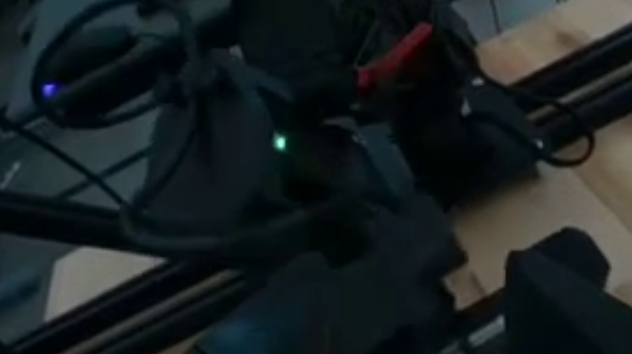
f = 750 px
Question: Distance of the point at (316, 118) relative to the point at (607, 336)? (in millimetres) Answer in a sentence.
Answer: Measured point to point, the point at (607, 336) and the point at (316, 118) are 258 millimeters apart.

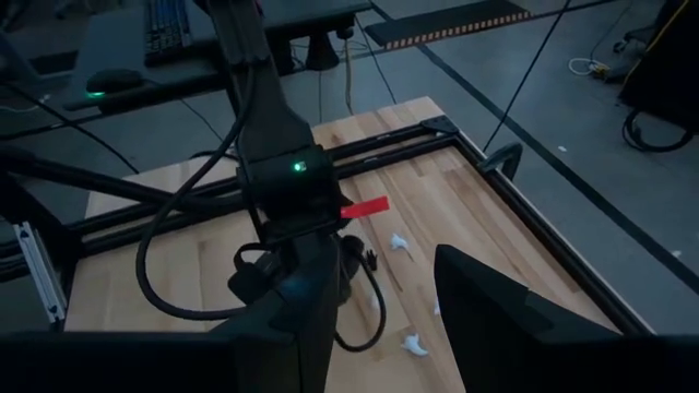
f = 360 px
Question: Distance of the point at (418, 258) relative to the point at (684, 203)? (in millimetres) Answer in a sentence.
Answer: Measured point to point, the point at (684, 203) and the point at (418, 258) are 1854 millimeters apart.

